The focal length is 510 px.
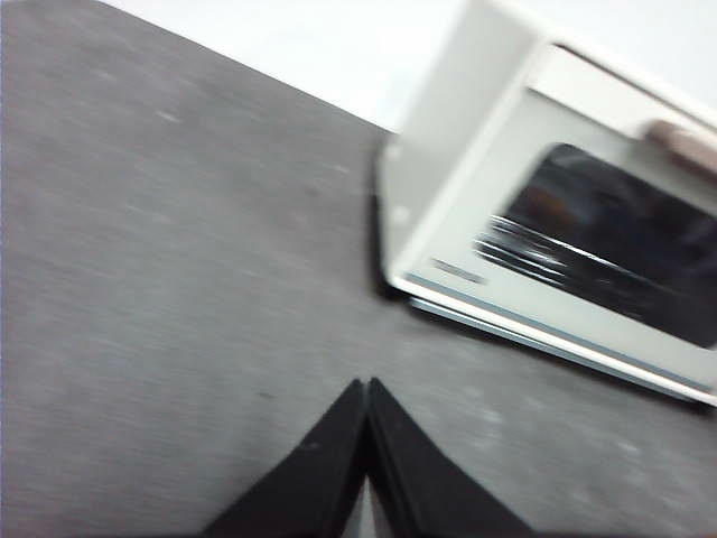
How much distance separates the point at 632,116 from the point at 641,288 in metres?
0.134

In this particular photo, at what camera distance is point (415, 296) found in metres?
0.360

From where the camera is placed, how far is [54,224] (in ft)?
0.961

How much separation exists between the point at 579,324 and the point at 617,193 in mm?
109

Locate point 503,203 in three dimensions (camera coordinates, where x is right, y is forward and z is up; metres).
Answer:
(0.085, 0.318, 0.041)

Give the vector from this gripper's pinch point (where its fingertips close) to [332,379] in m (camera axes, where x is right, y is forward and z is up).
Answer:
(-0.021, 0.171, -0.034)

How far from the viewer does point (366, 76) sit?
67.4 centimetres

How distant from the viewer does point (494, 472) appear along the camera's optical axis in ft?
0.963

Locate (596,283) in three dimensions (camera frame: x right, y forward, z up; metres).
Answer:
(0.161, 0.358, -0.009)

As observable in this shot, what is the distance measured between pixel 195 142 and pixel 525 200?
0.285 meters

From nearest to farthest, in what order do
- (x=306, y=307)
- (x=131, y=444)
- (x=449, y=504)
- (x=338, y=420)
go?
1. (x=449, y=504)
2. (x=338, y=420)
3. (x=131, y=444)
4. (x=306, y=307)

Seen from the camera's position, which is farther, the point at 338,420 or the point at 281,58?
the point at 281,58

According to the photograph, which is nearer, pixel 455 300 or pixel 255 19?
pixel 455 300

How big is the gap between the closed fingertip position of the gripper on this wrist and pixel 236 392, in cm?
15.3

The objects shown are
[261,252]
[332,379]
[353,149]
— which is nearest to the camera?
[332,379]

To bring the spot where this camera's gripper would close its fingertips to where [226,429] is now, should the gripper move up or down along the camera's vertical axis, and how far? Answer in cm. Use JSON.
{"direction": "down", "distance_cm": 4.6}

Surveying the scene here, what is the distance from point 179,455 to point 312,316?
0.128m

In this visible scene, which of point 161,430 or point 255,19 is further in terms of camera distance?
point 255,19

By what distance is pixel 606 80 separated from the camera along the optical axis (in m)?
0.272

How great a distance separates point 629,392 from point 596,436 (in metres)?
0.092

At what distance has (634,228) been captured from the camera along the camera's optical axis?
0.331 metres

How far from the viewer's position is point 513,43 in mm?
285

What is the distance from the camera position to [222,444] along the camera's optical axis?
0.762ft

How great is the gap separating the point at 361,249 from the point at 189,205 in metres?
0.139

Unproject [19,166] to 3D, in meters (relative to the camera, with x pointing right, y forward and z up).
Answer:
(-0.216, 0.318, 0.064)

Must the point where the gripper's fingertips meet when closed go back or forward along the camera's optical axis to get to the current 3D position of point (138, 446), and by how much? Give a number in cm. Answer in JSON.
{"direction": "forward", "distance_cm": 9.1}

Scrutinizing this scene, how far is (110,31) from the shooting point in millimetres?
553
